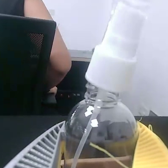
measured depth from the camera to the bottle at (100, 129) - 97 mm
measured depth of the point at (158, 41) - 1077 mm
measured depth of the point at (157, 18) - 1090 mm
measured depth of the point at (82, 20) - 1534 mm
